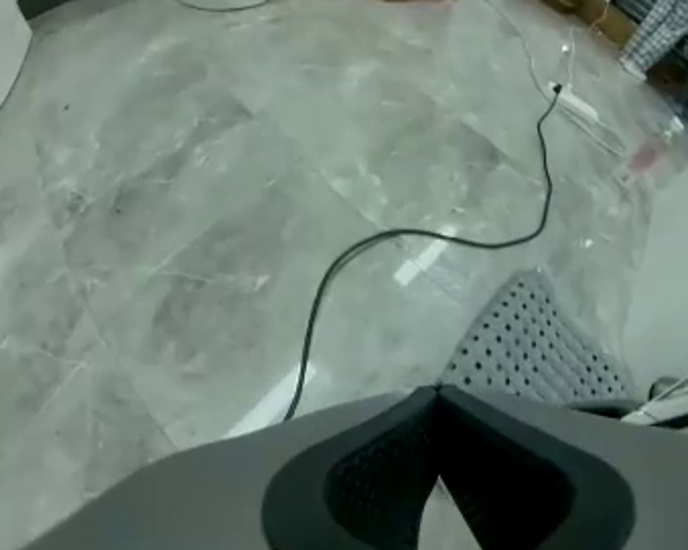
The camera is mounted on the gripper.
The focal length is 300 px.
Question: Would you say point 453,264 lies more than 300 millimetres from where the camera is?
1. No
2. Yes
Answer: 2

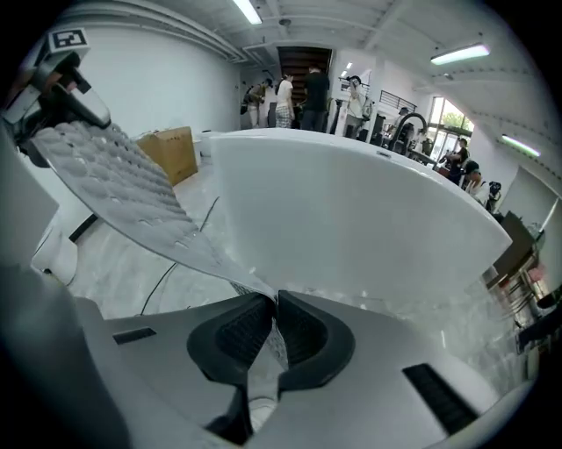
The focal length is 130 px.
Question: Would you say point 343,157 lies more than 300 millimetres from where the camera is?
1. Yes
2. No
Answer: 2

